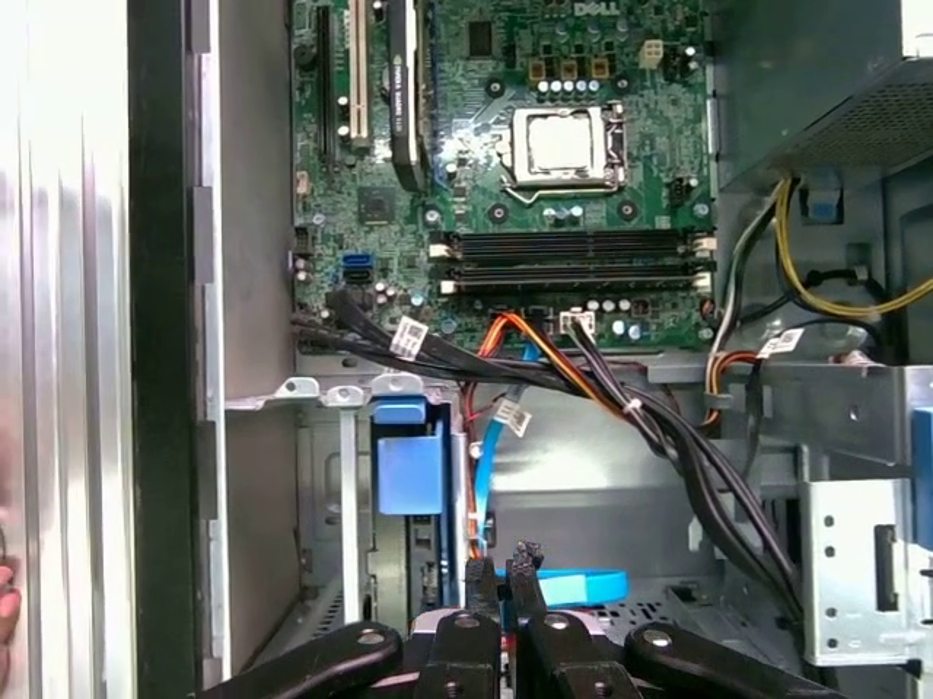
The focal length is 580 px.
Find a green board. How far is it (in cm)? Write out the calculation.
Position in the image: (490, 51)
Opposite edges: (296, 175), (709, 175)
Size in the image = 709 - 296 = 413 px
Physical size ≈ 24.1 cm
Distance from the camera = focal length · physical size / size in the image = 580 · 24.1 / 413 = 33.8 cm
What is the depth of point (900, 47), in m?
0.20
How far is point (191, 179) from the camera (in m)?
0.18
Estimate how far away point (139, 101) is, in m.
0.18
